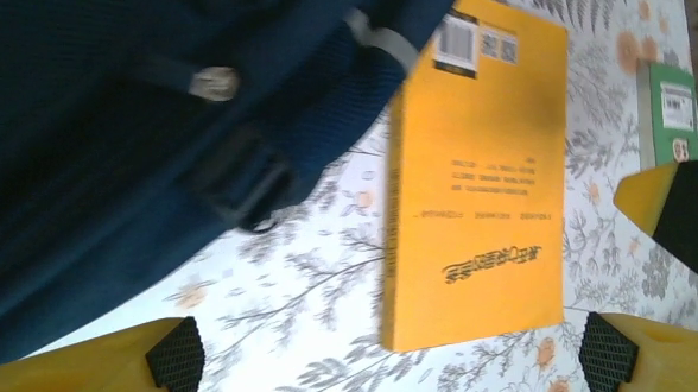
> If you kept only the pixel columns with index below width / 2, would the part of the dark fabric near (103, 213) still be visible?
yes
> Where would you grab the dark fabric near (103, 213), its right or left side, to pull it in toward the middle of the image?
right
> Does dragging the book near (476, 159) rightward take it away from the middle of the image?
yes
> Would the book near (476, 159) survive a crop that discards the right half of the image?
no
